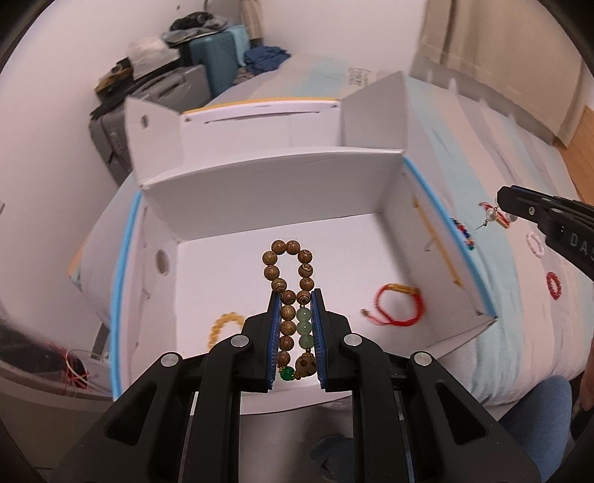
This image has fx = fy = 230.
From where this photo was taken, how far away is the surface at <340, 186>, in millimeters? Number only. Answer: 295
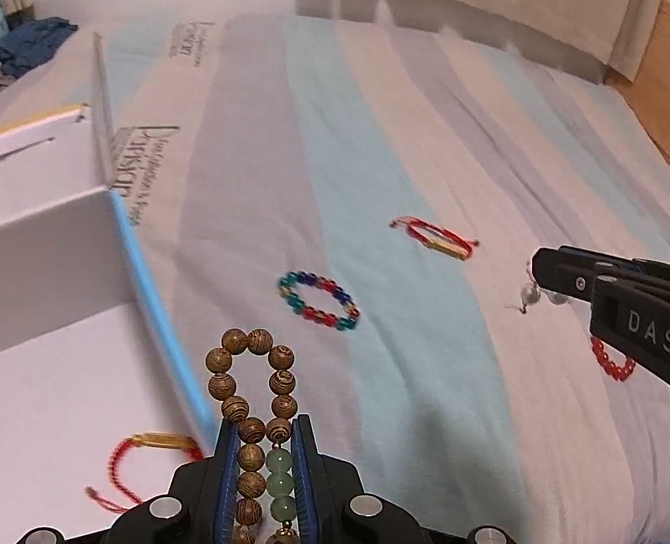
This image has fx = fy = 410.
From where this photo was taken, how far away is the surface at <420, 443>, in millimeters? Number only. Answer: 287
